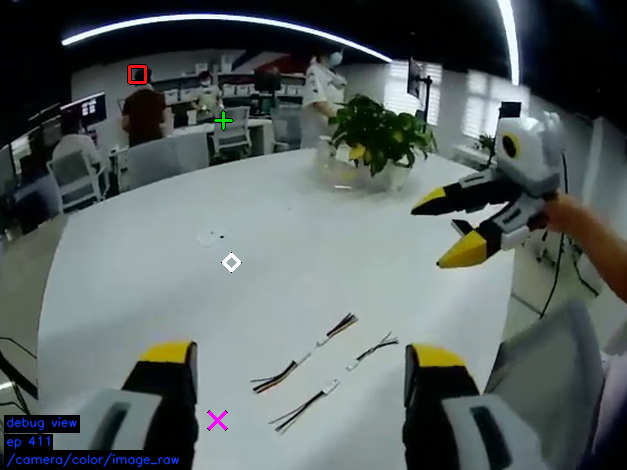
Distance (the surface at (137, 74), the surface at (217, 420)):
9.8 feet.
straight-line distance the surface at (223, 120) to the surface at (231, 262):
10.2 feet.
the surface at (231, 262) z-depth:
1.5 feet.
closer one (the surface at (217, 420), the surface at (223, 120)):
The surface at (217, 420).
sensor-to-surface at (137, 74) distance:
5.0 feet.
